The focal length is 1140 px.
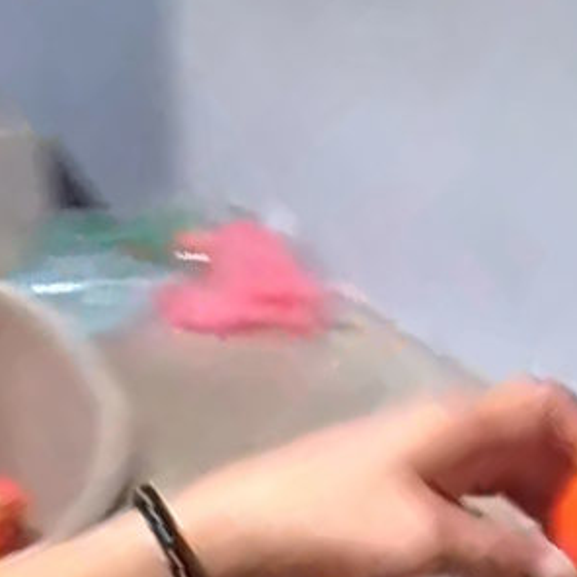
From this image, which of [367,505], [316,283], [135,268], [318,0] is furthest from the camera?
[318,0]

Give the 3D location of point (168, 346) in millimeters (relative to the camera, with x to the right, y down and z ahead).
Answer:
(-135, 64, 1270)

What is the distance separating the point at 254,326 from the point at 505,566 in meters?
0.916

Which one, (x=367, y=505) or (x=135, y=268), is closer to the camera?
(x=367, y=505)

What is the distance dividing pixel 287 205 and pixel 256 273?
512 mm

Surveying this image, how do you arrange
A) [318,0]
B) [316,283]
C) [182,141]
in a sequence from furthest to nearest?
[182,141] → [318,0] → [316,283]

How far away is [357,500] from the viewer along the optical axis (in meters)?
0.344

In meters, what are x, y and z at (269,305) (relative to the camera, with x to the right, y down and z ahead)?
(-0.021, 0.018, 1.257)

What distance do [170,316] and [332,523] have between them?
3.110 feet

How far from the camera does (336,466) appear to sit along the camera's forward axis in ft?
1.148

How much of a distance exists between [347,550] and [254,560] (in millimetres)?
29

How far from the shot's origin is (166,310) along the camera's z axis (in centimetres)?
128.4

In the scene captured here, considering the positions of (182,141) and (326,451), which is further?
(182,141)

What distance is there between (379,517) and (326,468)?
22 mm

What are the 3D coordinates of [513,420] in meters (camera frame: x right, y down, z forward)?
(0.070, 0.041, 0.354)

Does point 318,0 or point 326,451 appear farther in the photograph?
point 318,0

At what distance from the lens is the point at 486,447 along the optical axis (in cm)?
35.3

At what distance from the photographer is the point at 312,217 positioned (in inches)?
68.77

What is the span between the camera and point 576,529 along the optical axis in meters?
0.356

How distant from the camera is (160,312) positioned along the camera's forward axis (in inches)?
50.72

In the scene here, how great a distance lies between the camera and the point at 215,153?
181.8 centimetres

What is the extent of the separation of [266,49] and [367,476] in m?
1.483

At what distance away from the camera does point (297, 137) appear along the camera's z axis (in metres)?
1.755
